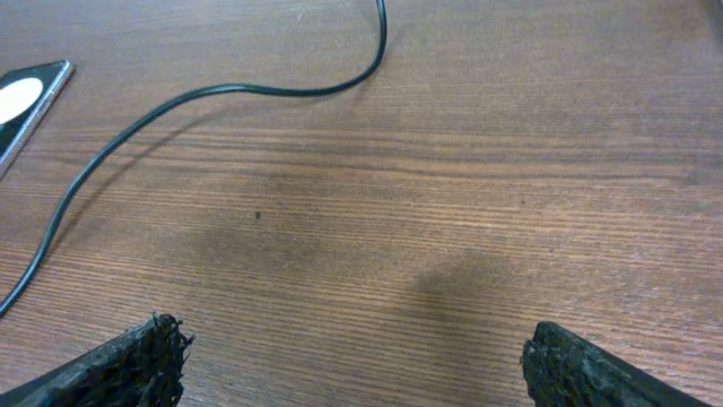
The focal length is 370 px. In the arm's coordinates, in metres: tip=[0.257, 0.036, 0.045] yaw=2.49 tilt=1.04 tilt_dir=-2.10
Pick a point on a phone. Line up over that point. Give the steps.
Phone: at (31, 85)
Spot straight below the gripper: (387, 374)
Offset right in the image ≈ -0.300 m
Offset up in the image ≈ 0.234 m
Image right, in the arm's axes = (cos(yaw), sin(yaw)) = (cos(2.49), sin(2.49)) = (-0.795, 0.606)
Image up, in the arm's axes = (-sin(yaw), cos(yaw)) = (-0.606, -0.795)
Move = offset right · image right + offset up · image up = -0.300 · (-0.795, 0.606) + 0.234 · (-0.606, -0.795) = (0.097, -0.368) m
New position = tip + move = (0.257, 0.036) + (0.097, -0.368) = (0.354, -0.332) m
Length of the move = √(0.097² + (-0.368)²) = 0.381 m
Already lined up (within 0.02 m)? 0.381 ≥ 0.02, so no
